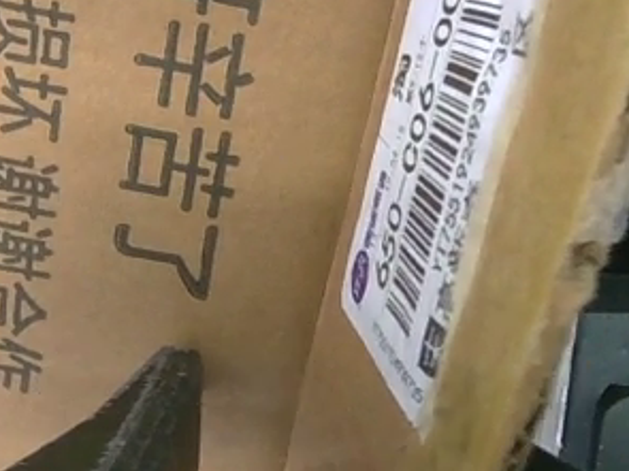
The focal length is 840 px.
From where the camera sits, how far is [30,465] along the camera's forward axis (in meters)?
0.090

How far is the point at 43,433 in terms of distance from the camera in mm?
155

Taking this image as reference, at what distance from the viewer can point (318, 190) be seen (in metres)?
0.143

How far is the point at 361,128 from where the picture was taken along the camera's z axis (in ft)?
0.455

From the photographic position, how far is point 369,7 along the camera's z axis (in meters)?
0.134

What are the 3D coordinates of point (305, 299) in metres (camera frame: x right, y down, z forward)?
(-0.002, 0.011, 0.149)

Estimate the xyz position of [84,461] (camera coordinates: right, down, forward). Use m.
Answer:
(-0.025, 0.025, 0.090)

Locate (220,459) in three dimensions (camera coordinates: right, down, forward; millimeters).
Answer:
(-18, 44, 163)

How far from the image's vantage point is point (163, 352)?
0.453ft

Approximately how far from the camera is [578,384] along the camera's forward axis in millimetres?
315

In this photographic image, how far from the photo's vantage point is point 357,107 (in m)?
0.138

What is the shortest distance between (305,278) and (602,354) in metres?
0.199

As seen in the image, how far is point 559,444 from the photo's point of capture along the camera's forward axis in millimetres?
326
